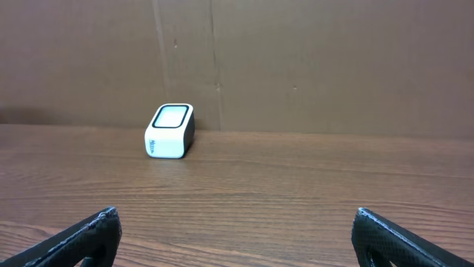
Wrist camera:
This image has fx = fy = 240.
How wide is the small white scanner from the gripper's point of view? Answer in inches.

4.3 inches

